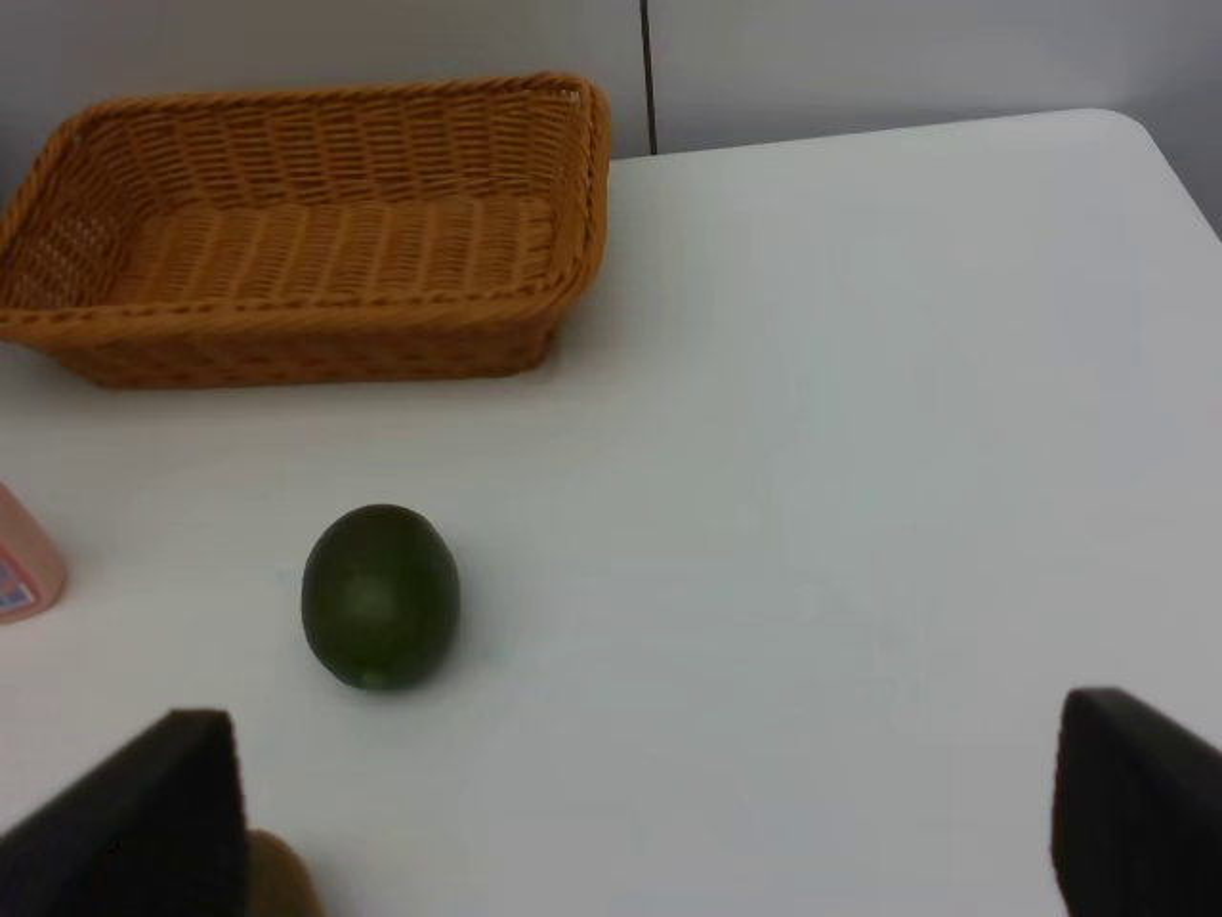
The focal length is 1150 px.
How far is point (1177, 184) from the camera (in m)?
0.60
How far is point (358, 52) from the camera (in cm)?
63.8
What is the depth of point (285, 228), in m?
0.65
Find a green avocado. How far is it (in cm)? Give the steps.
Pixel: (379, 595)
Edges: (380, 505), (380, 690)
Size in the image = 690 - 505 = 185 px
Real size: about 7.1 cm
Depth = focal length * real size / size in the image = 1150 * 7.1 / 185 = 44.1 cm
